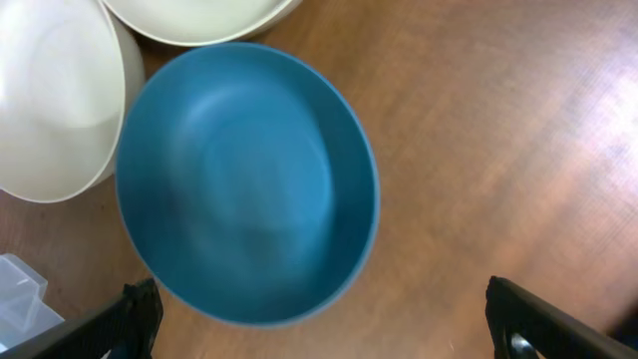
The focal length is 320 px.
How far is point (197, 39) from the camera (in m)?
0.245
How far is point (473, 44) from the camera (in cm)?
21.8
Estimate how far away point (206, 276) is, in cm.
27.2
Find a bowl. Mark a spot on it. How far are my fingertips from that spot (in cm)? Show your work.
Where the fingertips would meet: pixel (315, 297), depth: about 9.5 cm
Bowl: pixel (246, 182), depth: about 27.5 cm
Forward = object depth - fingertip depth = 27.5 - 9.5 = 18.0 cm
Right of the fingertips: about -5.9 cm
Down from the fingertips: about -3.1 cm
Straight-line distance = sqrt(forward^2 + right^2 + down^2) = sqrt(18.0^2 + (-5.9)^2 + (-3.1)^2) = 19.2 cm
